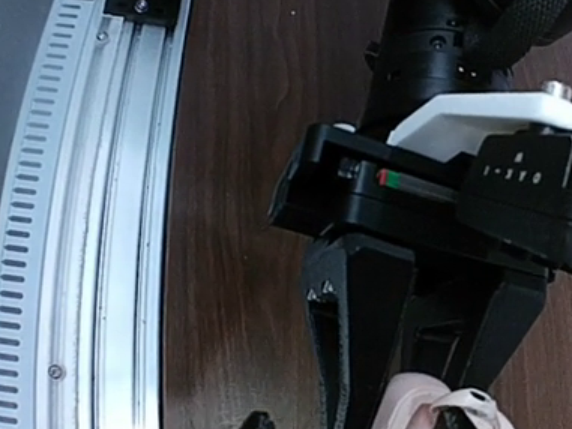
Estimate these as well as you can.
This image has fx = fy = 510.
Does point [30, 336] or point [406, 173] sit farther from the camera? Answer: Point [30, 336]
How far is point [547, 39] from where the picture was taken? A rough figure will do. Answer: 15 centimeters
distance camera point [407, 249]
A rough figure will do. Answer: 14 centimeters
How far off is point [412, 266] from whoever took this picture? A rough figure will do. Answer: 13 centimeters
